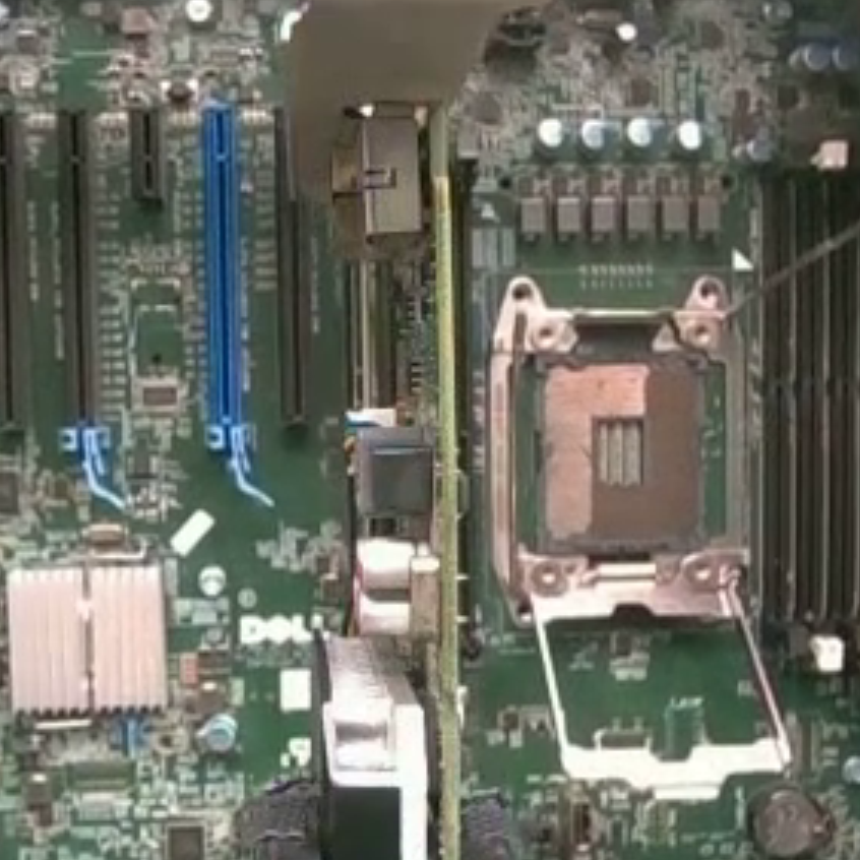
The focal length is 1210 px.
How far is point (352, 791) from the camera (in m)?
0.13
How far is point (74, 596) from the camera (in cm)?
34.6
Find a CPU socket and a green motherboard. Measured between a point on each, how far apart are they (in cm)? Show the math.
CPU socket: at (614, 458), depth ≈ 35.6 cm
Green motherboard: at (74, 458), depth ≈ 34.9 cm
Offset in the image plane ≈ 15.9 cm
Depth offset = 35.6 - 34.9 = 0.7 cm
Straight-line distance = √(offset in the image plane² + depth offset²) = √(15.9² + 0.7²) = 15.9 cm
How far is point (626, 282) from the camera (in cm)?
35.5
